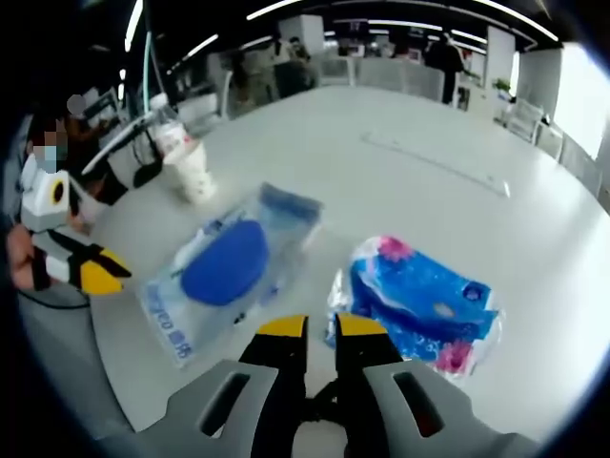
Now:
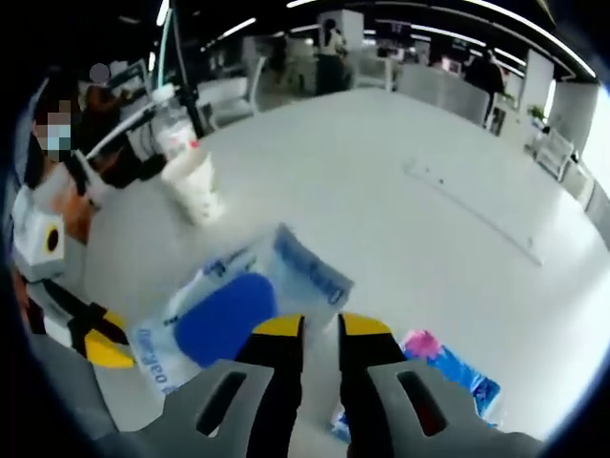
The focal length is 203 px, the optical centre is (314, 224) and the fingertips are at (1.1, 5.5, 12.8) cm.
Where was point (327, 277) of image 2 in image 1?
[301, 205]
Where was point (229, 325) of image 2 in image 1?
[229, 264]
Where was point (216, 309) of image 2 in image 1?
[217, 252]
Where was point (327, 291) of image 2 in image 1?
[302, 215]
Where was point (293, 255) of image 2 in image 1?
[275, 201]
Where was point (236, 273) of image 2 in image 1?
[231, 224]
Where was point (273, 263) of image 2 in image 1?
[260, 212]
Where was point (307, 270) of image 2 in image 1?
[286, 206]
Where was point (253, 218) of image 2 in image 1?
[241, 188]
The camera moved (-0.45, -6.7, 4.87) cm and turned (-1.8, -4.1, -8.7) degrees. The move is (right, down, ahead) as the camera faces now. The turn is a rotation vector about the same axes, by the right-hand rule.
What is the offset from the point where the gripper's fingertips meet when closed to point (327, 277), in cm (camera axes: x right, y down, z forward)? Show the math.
Same point in image 1: (301, 205)
Lens distortion: small
With the camera's turn undone = (301, 205) rotated by (1.8, 4.1, 8.7) degrees = (319, 198)
Shift in y = 198 − 277 = -79 px
Pixels from centre = 198 − 224 = -26 px
Depth = (focal length × move down − pixels from centre × move ahead) ÷ shift = (203 × (-6.7) − (-26) × 4.87) ÷ (-79) = (-1360.1 − (-126.62)) ÷ (-79) = -1233.48 ÷ (-79) = 15.6 cm
Right of the camera = (x − centre x) × depth ÷ focal length = (327 − 314) × 15.6 ÷ 203 = 1.0 cm
Down from the camera = (y − centre y) × depth ÷ focal length = (277 − 224) × 15.6 ÷ 203 = 4.1 cm
From the fingertips = (right, down, depth) − fingertips = (1.0, 4.1, 15.6) − (1.1, 5.5, 12.8) = (-0.1, -1.4, 2.8) cm
Between the fingers? no
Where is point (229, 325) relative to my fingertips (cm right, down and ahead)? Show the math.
Same point in image 1: (229, 264)
Lens distortion: too large to triangulate
Depth ≈ 14.3 cm
Right of the camera ≈ -7.1 cm
Down from the camera ≈ 8.5 cm
From the fingertips = (right, down, depth) − fingertips = (-7.1, 8.5, 14.3) − (1.1, 5.5, 12.8) = (-8.2, 3.0, 1.5) cm
Between the fingers? no
